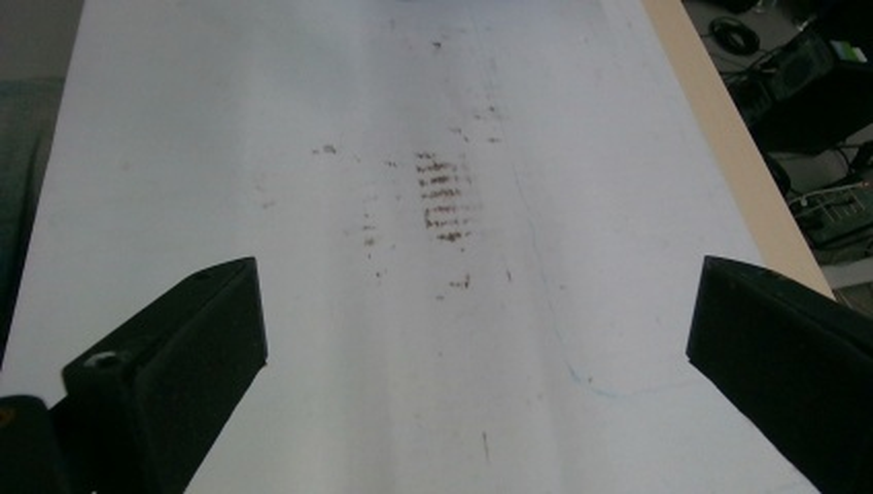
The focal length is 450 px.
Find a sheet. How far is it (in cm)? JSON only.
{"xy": [309, 340], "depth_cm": 25.6}
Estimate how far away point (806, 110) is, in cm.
129.8
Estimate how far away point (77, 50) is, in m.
0.30
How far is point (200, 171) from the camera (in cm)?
28.2
